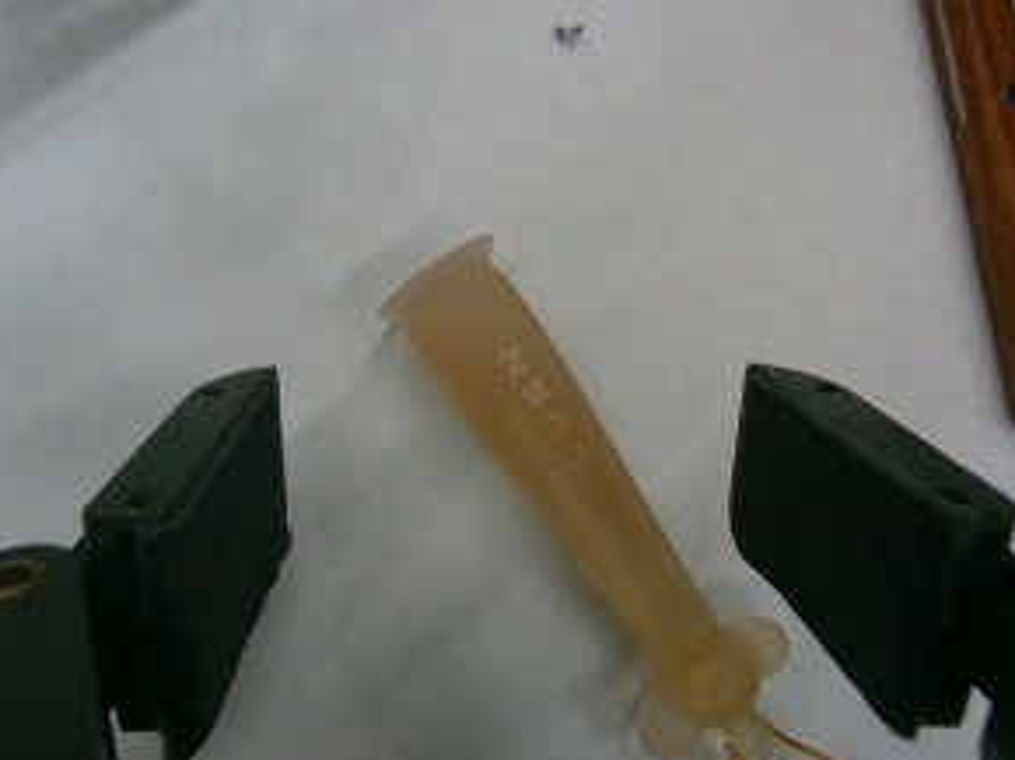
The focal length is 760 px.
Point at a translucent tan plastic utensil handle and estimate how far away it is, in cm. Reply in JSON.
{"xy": [474, 330], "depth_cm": 11.1}
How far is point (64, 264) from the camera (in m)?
0.119
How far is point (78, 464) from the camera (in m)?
0.114
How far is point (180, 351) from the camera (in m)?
0.119
